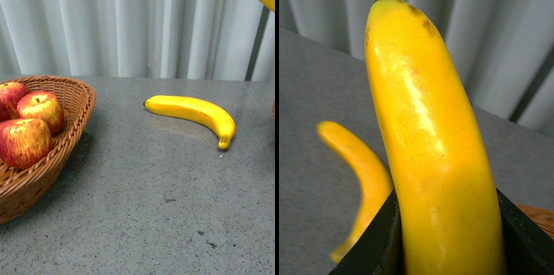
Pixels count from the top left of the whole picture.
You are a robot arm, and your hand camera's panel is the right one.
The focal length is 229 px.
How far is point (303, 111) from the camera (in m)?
0.379
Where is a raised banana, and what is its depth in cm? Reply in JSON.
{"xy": [429, 149], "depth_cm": 7.2}
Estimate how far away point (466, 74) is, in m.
0.431
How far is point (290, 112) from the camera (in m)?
0.375
